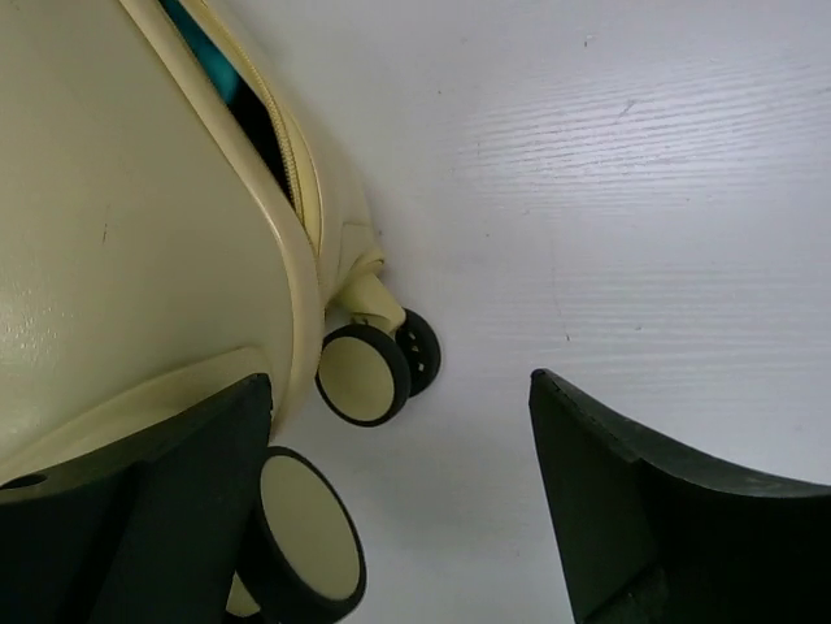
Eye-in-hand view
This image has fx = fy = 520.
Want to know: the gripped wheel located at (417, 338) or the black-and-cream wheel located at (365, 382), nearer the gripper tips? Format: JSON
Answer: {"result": "black-and-cream wheel"}
